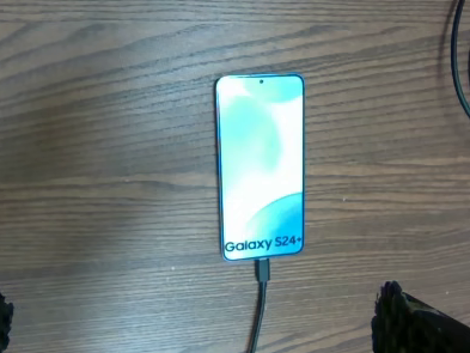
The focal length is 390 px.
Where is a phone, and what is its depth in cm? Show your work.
Pixel: (260, 98)
Endpoints: (260, 74), (260, 257)
Size in pixels = 257 − 74 = 183 px
Physical size ≈ 15.7 cm
Distance = focal length × physical size ÷ size in pixels = 390 × 15.7 ÷ 183 = 33.5 cm
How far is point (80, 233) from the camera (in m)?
0.321
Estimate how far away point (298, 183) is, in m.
0.338
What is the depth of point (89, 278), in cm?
32.9
